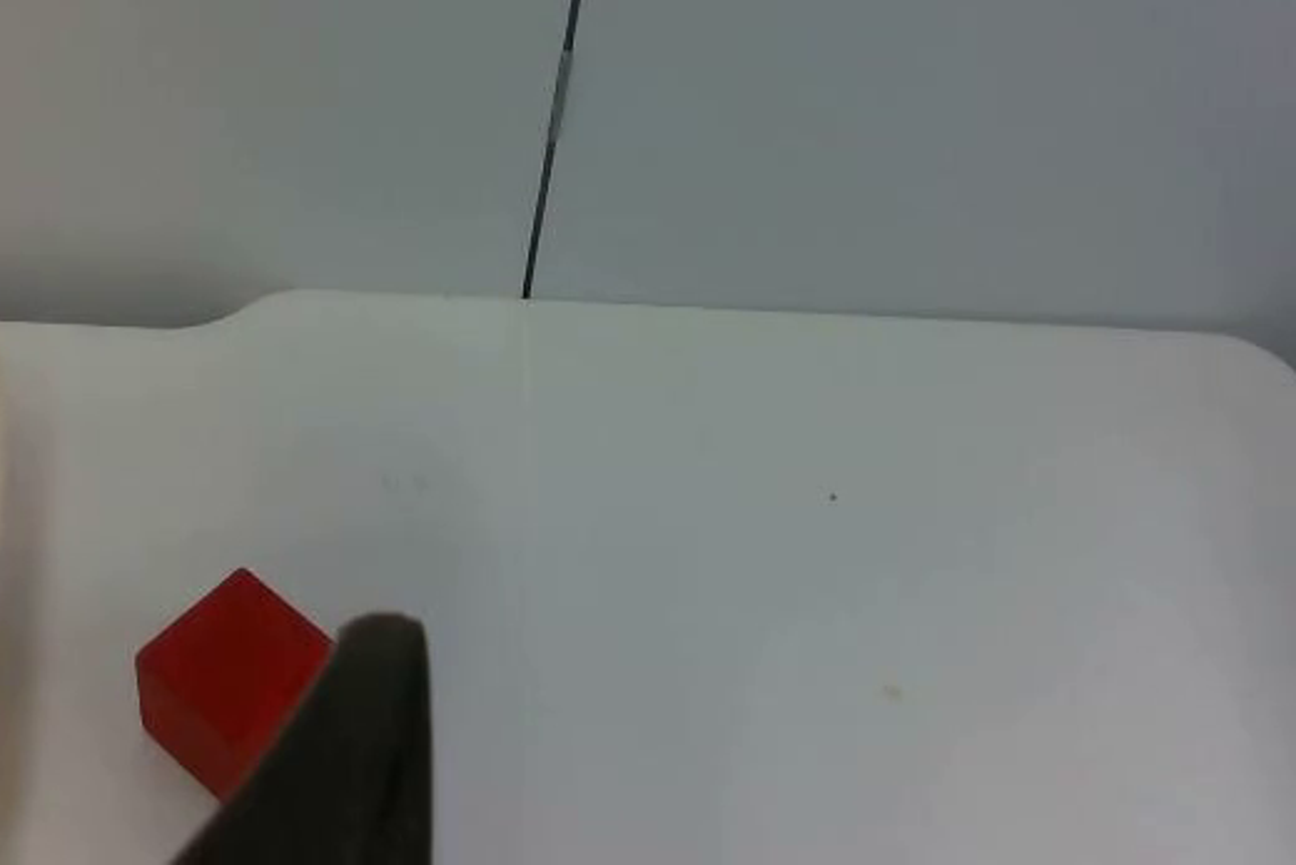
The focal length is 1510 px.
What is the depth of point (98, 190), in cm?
64.9
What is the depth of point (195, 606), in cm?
51.9
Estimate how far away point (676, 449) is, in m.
0.657
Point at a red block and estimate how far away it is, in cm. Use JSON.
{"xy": [225, 676], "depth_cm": 50.0}
